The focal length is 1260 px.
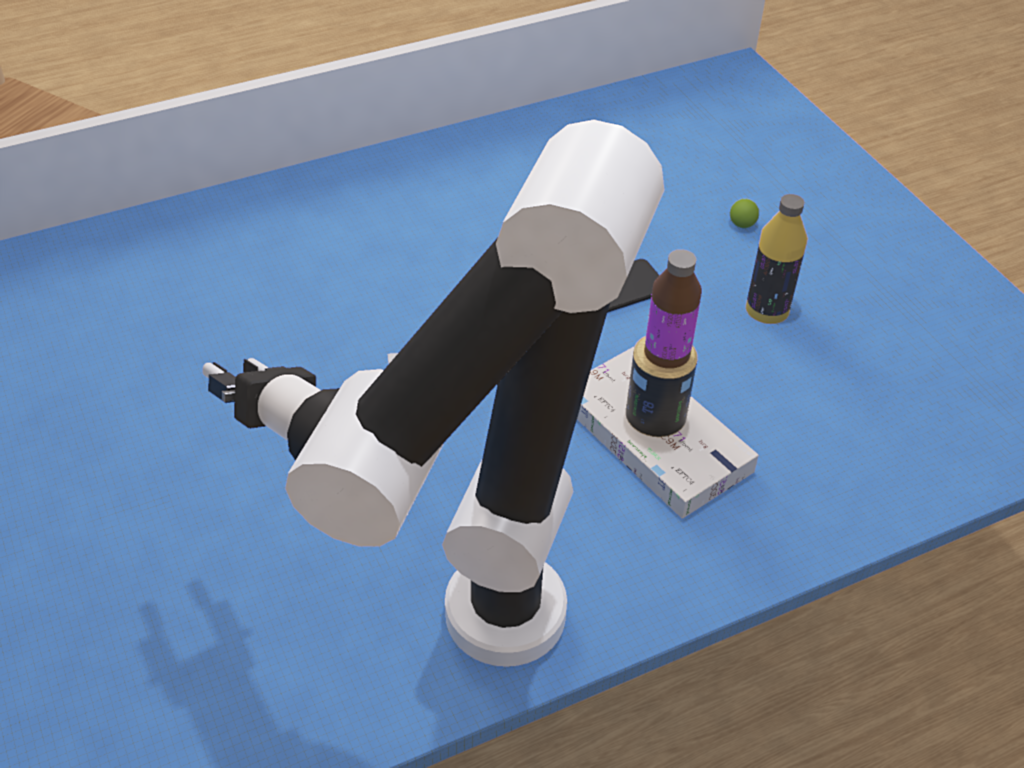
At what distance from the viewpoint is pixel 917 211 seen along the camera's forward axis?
6.109 feet

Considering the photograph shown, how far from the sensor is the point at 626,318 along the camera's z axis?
168.9 cm

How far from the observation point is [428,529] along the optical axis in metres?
1.440

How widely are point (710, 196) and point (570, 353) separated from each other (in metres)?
0.942

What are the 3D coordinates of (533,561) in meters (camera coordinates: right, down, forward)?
(0.020, 0.166, 1.180)

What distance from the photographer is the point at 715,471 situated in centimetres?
146.7

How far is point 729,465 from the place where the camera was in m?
1.474

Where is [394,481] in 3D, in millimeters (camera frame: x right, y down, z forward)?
(-91, 76, 979)

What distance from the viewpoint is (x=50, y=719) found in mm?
1266

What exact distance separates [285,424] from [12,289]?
0.797 m

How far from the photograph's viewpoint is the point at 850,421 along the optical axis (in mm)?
1570

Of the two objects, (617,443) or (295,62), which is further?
(295,62)

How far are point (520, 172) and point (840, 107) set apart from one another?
1566 mm

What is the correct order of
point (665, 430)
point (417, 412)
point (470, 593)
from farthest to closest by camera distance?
point (665, 430)
point (470, 593)
point (417, 412)

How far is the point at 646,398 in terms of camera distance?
1.455m

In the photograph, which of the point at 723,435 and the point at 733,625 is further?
the point at 723,435

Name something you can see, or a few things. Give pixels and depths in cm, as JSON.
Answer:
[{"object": "box", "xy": [671, 459], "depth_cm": 147.8}, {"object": "bottle", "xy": [778, 263], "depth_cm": 161.1}]

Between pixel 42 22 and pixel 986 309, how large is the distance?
266.6 cm
